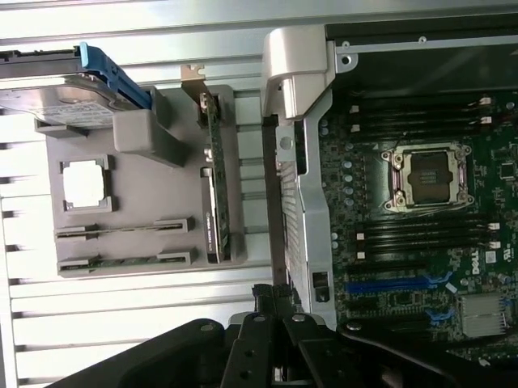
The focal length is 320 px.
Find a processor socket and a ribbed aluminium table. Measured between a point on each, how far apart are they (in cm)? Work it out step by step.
Processor socket: pixel (429, 177), depth: about 35.3 cm
Ribbed aluminium table: pixel (122, 316), depth: about 37.5 cm
Offset in the image plane: about 38.7 cm
Depth offset = 37.5 - 35.3 = 2.2 cm
Straight-line distance = sqrt(offset in the image plane^2 + depth offset^2) = sqrt(38.7^2 + 2.2^2) = 38.8 cm
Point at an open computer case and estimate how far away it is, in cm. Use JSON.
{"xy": [301, 122], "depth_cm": 21.9}
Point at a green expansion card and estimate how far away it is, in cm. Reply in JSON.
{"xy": [211, 190], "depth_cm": 28.9}
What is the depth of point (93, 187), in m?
0.35
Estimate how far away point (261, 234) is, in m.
0.37
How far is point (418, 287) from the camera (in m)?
0.35
